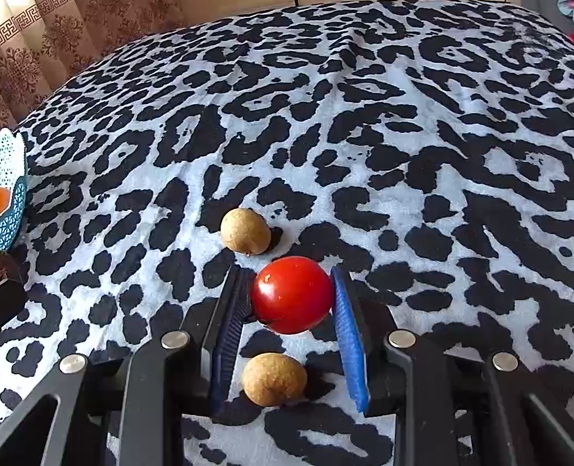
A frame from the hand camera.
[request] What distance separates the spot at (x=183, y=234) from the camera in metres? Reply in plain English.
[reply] Depth: 0.223 m.
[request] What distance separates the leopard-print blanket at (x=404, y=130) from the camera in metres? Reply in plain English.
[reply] Depth: 0.231 m.
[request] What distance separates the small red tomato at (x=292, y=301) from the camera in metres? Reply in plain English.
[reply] Depth: 0.110 m.
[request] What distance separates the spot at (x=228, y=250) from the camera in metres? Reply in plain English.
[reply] Depth: 0.210 m.
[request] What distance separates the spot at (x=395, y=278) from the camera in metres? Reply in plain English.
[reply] Depth: 0.175 m.
